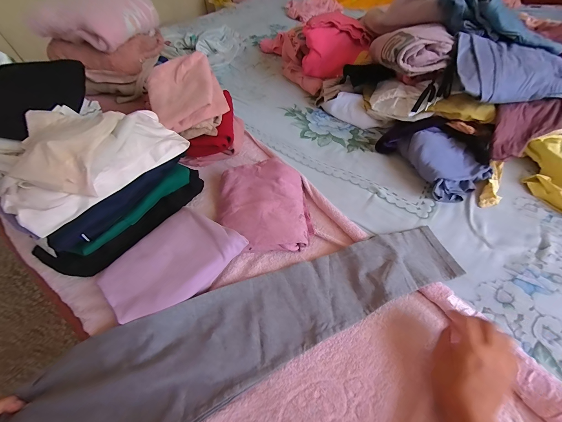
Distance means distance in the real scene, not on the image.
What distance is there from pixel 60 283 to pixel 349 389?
53.1 centimetres

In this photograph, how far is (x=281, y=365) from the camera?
1.148 ft

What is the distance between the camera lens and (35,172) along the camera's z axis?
372mm

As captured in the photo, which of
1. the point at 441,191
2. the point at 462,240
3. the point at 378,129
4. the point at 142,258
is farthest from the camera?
the point at 378,129

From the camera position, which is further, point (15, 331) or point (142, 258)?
point (15, 331)

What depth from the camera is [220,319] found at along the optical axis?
1.255 ft

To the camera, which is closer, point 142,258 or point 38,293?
point 142,258

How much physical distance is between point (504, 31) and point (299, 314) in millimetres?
771

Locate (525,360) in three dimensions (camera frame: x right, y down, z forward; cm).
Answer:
(34.9, 21.2, 34.5)

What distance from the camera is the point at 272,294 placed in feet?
1.328

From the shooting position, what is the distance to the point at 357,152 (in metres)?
0.661

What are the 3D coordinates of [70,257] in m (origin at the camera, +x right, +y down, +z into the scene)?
(-0.412, 0.092, 0.473)

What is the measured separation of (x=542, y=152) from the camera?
0.589m

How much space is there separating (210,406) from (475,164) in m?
0.713

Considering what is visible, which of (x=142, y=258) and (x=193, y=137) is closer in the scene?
(x=142, y=258)

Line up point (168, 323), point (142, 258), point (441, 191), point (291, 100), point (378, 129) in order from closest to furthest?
point (168, 323) → point (142, 258) → point (441, 191) → point (378, 129) → point (291, 100)

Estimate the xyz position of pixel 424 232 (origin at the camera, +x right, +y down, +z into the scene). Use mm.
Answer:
(293, 43, 493)

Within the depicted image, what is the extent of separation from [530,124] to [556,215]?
215 mm

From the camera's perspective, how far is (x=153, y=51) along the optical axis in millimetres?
783

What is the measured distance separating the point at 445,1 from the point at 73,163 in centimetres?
85.0

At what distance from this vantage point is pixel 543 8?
125.0 cm

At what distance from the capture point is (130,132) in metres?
0.447

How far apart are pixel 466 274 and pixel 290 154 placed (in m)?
0.473
